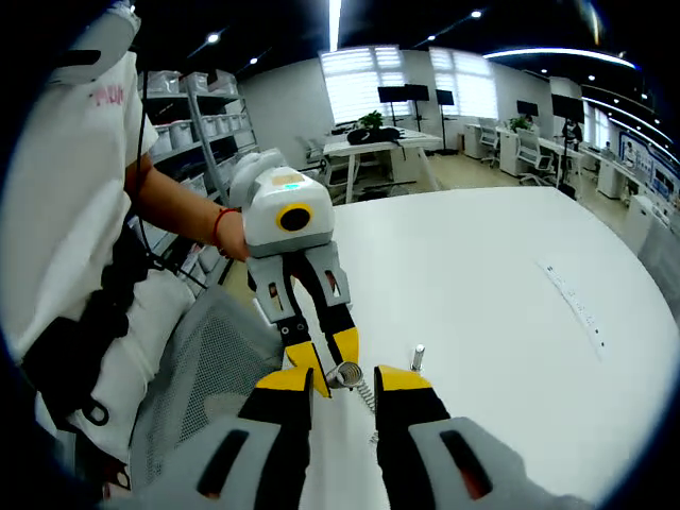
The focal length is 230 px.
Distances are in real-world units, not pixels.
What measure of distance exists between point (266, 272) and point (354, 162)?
207.2cm

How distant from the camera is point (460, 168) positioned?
10.751ft

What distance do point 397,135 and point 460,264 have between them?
200.0cm

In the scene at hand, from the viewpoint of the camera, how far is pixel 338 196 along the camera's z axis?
2.616 m

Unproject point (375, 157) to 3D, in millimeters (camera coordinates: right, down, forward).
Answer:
(526, -1774, 3448)

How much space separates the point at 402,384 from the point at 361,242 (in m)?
0.508

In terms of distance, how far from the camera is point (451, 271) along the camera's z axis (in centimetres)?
43.9

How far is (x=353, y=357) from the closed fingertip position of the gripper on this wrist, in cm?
4.0

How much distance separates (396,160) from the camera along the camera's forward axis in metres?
2.692

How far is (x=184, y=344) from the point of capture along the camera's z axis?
0.782ft

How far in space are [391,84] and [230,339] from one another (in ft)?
16.080

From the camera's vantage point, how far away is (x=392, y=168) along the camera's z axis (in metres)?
2.777

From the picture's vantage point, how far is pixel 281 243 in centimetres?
18.1

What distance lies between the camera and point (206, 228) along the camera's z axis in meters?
0.254

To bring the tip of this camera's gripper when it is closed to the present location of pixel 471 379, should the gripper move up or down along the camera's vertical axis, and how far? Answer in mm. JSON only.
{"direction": "down", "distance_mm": 109}

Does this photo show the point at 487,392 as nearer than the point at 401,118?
Yes

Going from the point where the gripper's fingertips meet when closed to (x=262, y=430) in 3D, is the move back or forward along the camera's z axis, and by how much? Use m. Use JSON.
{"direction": "back", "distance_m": 0.076}

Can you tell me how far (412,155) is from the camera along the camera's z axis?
261.3 cm

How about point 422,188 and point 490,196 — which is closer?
point 490,196

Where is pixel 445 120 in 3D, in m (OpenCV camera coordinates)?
(2.164, -3.047, 3.712)

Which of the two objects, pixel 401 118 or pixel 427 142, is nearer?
pixel 427 142

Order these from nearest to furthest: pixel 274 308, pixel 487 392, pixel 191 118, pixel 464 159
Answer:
pixel 274 308
pixel 487 392
pixel 191 118
pixel 464 159

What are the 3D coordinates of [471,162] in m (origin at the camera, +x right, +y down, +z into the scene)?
(2.510, -2.005, 3.590)

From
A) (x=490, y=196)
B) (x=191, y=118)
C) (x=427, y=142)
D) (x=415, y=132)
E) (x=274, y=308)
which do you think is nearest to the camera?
(x=274, y=308)

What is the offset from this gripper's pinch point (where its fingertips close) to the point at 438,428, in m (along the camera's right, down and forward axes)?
(0.026, -0.009, -0.073)

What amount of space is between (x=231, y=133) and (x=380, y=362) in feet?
9.642

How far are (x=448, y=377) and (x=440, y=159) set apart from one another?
4550mm
